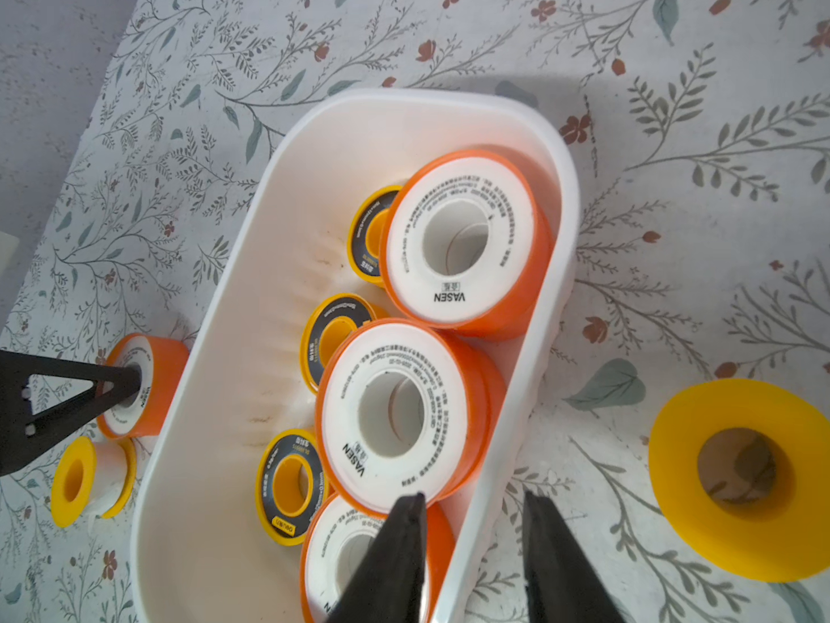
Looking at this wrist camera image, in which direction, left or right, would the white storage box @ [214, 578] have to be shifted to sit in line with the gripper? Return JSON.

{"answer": "right"}

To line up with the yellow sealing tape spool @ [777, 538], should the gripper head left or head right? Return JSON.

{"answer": "right"}

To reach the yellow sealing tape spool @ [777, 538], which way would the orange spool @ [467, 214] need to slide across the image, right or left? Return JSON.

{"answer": "right"}

